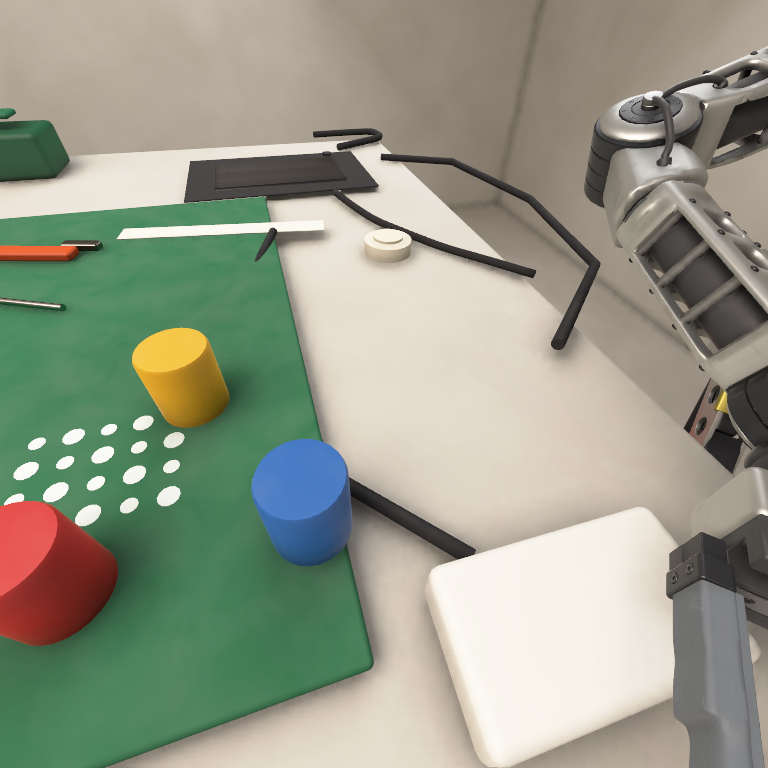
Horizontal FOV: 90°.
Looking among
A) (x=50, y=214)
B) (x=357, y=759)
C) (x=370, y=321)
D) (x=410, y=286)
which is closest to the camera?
(x=357, y=759)

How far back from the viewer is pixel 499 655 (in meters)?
0.196

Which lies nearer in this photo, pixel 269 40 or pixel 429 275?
pixel 429 275

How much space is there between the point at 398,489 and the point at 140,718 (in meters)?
0.194

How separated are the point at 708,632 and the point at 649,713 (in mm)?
126

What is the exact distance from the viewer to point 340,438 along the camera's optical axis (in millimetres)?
338

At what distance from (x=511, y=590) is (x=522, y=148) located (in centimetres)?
273.5

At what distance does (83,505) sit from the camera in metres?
0.273

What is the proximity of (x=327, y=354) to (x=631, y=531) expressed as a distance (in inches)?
12.02

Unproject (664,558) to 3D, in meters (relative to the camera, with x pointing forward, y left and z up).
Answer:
(0.232, -0.169, -0.105)

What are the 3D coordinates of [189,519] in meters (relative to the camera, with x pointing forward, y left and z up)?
(0.268, 0.135, -0.094)

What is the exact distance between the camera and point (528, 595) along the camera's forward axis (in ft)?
0.709

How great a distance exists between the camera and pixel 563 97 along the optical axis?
1.968 metres

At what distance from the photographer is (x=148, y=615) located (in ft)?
0.742

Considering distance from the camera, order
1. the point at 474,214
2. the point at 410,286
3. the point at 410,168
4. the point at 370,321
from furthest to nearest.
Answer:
the point at 474,214
the point at 410,168
the point at 410,286
the point at 370,321

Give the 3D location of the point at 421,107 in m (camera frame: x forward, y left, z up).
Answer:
(2.160, -0.211, 1.554)

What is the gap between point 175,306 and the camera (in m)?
0.446

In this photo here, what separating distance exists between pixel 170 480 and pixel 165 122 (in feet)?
7.483

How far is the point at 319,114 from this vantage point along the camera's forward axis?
2043mm

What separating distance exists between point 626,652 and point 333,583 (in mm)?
163

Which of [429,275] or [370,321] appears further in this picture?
[429,275]

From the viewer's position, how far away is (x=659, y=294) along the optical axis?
0.296 m
